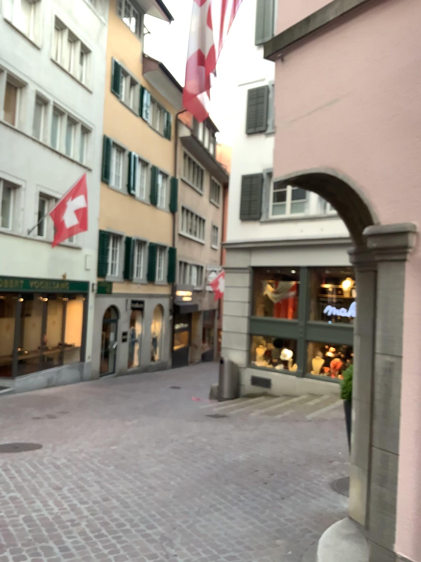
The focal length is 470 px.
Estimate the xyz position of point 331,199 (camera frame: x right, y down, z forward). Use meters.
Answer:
(0.89, -0.59, 3.52)

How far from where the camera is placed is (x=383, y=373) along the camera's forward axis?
263cm

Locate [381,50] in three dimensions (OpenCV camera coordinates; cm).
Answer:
(98, -132, 274)

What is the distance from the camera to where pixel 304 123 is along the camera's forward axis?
3234mm

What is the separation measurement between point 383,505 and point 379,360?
2.53 ft

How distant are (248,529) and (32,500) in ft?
6.44

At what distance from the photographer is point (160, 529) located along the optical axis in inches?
151

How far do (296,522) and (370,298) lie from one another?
2027mm

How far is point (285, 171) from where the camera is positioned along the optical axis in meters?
3.31

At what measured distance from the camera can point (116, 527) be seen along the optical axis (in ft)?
12.6

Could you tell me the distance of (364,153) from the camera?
2807 mm

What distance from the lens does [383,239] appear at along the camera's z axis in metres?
2.64

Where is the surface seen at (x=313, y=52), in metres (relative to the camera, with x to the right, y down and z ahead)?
(0.69, -1.53, 3.20)

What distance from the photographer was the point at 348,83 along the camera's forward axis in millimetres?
2932

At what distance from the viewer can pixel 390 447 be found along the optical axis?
2533 millimetres
